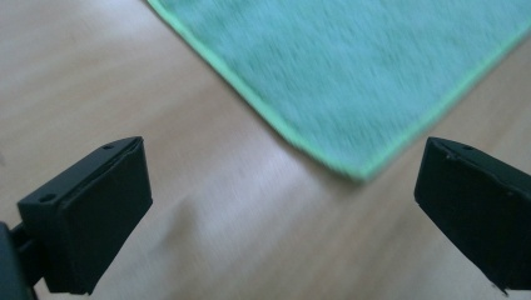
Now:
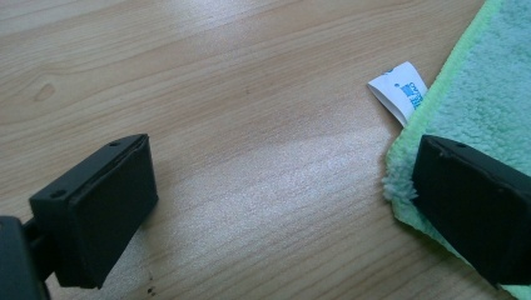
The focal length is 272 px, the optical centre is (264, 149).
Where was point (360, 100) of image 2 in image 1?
[156, 30]
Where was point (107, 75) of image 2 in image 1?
out of view
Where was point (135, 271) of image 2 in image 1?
out of view
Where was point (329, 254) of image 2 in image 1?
[128, 119]
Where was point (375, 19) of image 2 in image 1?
out of view
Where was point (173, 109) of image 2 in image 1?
[17, 60]
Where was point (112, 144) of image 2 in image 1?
on the gripper
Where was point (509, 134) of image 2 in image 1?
[252, 30]
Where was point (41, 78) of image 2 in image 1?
out of view
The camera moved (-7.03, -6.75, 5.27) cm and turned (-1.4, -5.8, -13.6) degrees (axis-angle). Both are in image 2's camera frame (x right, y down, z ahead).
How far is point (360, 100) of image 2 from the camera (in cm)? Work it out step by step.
Same point in image 1: (156, 30)
Lens distortion: small
Without the rotation = (156, 30) rotated by (1.4, 5.8, 13.6) degrees = (216, 7)
Parallax in x = 216 - 360 = -144 px
Pixels from centre = 216 - 264 = -48 px
Depth = (focal length × move right - pixels from centre × move ahead) / parallax = (272 × (-7.03) - (-48) × 5.27) / (-144) = (-1912.16 - (-252.96)) / (-144) = -1659.2 / (-144) = 11.5 cm
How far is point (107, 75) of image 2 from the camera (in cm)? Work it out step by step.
Same point in image 1: out of view, so can't triangulate
Estimated depth ≈ 11.5 cm
